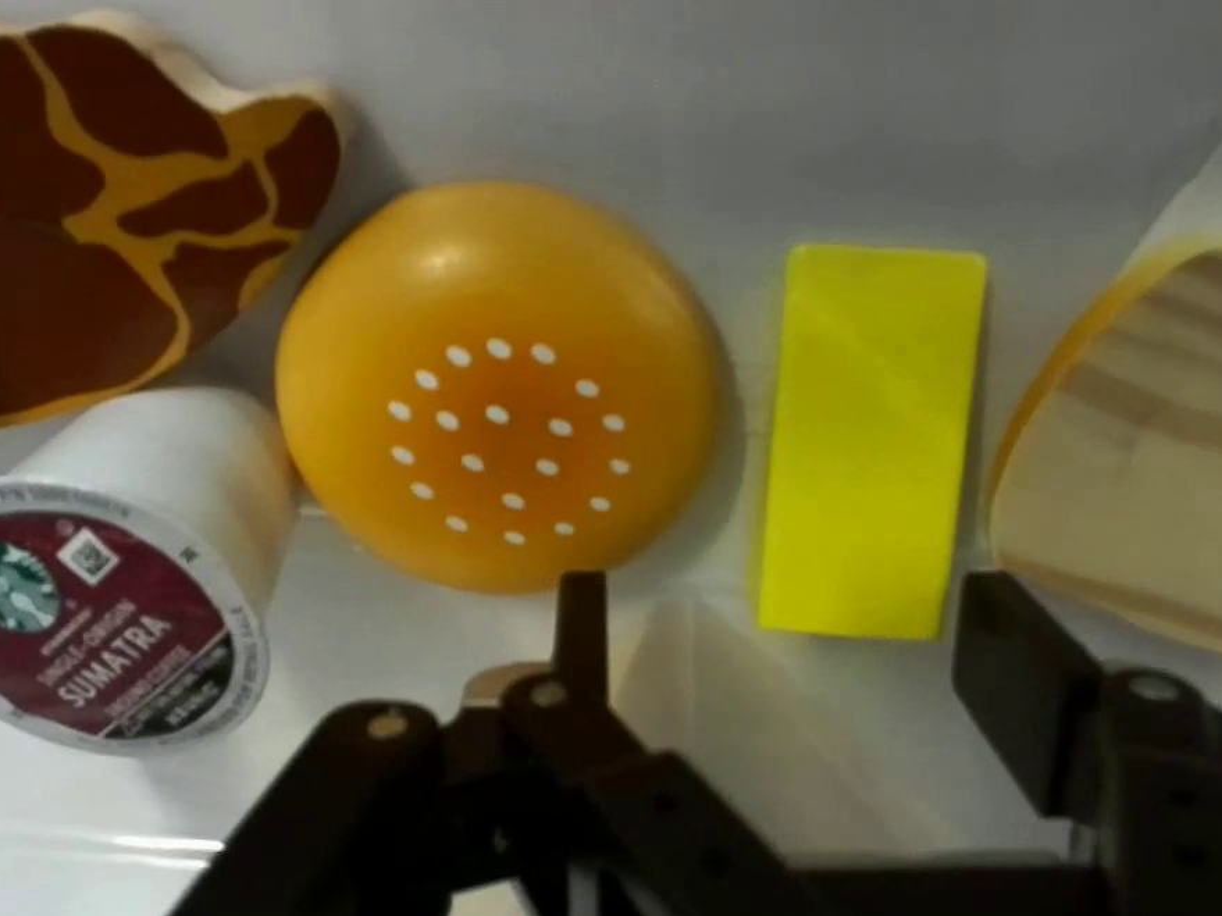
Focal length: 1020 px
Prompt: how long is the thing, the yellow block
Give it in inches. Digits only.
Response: 2.4

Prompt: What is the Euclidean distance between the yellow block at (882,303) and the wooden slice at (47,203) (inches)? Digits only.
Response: 4.8

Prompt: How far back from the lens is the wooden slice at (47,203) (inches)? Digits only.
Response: 5.8

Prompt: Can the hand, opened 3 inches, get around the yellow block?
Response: yes

